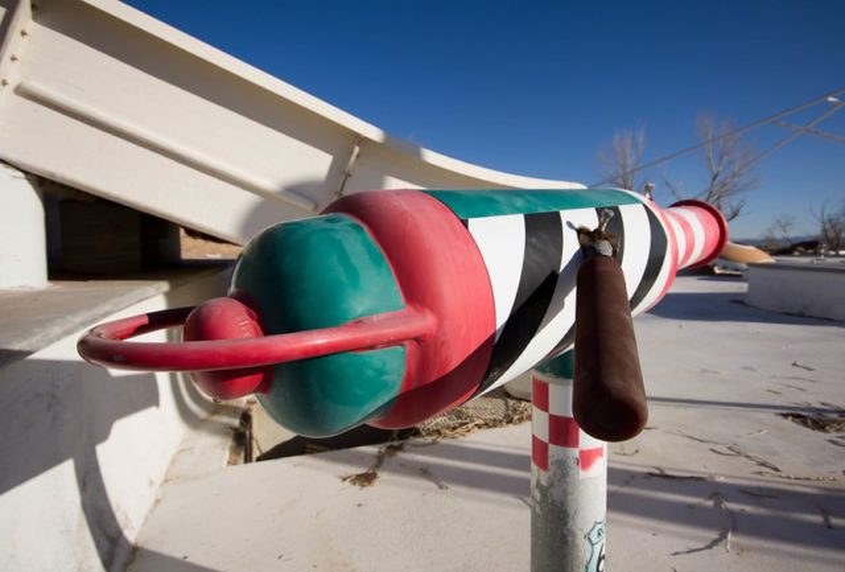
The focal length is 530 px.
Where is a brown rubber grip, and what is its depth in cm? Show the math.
Position in the image: (606, 356)
Edges: (597, 256), (613, 440)
Apparent size = √((613 − 597)² + (440 − 256)²) = 185 px
Physical size ≈ 12.8 cm
Distance = focal length × physical size ÷ apparent size = 530 × 12.8 ÷ 185 = 36.7 cm
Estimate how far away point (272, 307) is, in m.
0.413
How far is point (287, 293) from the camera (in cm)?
40.9
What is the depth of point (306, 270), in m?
0.411
